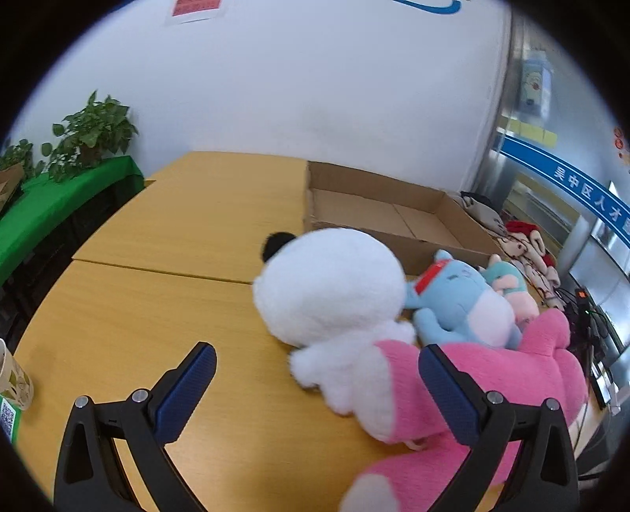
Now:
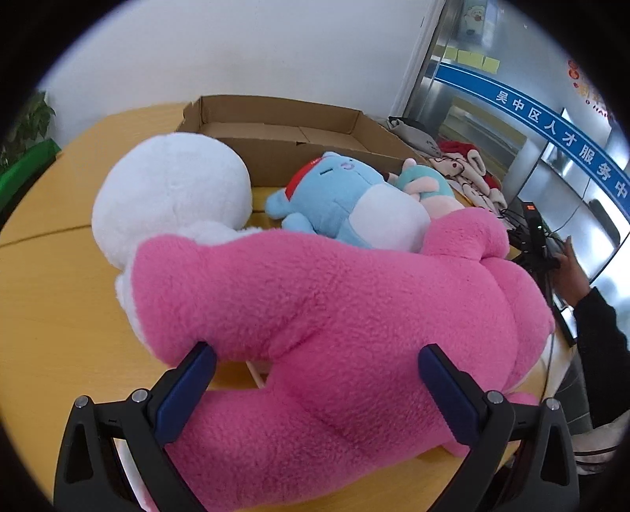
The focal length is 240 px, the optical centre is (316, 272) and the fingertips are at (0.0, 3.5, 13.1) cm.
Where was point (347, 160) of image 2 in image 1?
[463, 265]
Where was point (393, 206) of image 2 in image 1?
[497, 309]
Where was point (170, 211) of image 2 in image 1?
[371, 313]
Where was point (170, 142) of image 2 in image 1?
[359, 246]
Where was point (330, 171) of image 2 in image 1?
[456, 278]
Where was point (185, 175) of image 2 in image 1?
[379, 283]
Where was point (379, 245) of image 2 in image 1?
[485, 340]
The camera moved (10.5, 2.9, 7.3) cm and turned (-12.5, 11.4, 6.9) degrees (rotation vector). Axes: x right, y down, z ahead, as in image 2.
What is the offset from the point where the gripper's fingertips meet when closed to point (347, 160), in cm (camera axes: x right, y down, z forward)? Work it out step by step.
In image 1: (463, 265)
Lens distortion: too large to triangulate
Estimated depth ≈ 23.2 cm
Right of the camera ≈ 3.3 cm
Down from the camera ≈ -11.8 cm
Offset = (right, down, depth) - fingertips = (3.3, -11.8, 23.2) - (0.0, 3.5, 13.1) = (3.3, -15.3, 10.1) cm
Between the fingers? no
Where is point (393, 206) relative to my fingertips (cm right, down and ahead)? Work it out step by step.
In image 1: (497, 309)
Lens distortion: too large to triangulate
Estimated depth ≈ 20.6 cm
Right of the camera ≈ 7.0 cm
Down from the camera ≈ -6.1 cm
Offset = (right, down, depth) - fingertips = (7.0, -6.1, 20.6) - (0.0, 3.5, 13.1) = (7.0, -9.6, 7.5) cm
Between the fingers? no
